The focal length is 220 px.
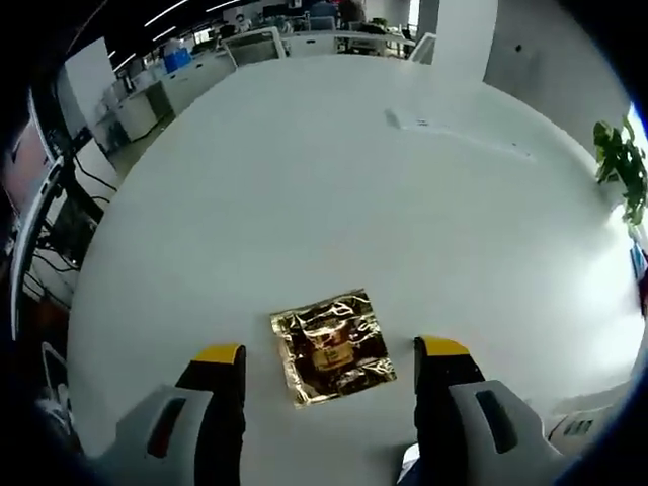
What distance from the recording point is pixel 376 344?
0.390ft

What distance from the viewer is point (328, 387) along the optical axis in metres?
0.107

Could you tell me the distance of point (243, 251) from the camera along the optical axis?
6.17 inches

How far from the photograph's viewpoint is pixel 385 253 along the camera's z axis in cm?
15.1

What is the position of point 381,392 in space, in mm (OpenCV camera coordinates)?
(32, 91, 103)

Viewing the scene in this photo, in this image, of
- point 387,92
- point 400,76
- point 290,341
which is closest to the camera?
point 290,341

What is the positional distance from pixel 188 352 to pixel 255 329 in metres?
0.060

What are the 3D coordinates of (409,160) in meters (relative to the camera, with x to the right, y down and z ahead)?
(0.087, -0.087, 0.205)

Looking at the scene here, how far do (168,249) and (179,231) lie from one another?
0.021 meters

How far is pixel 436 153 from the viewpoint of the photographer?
213mm

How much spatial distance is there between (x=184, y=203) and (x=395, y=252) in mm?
213

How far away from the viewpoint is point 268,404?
10.1 cm

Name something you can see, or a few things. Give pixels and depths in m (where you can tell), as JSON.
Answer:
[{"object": "crinkled gold foil sachet", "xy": [332, 346], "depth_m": 0.120}, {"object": "thin flat strip", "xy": [461, 139], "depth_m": 0.235}, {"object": "white table", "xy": [334, 182], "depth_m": 0.189}, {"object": "potted plant", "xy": [626, 167]}]

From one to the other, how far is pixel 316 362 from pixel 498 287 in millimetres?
151

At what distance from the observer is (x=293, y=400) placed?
0.103 meters

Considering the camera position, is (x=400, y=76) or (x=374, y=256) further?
(x=400, y=76)

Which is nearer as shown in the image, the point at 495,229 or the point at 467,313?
the point at 467,313

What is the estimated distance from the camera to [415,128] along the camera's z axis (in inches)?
9.54
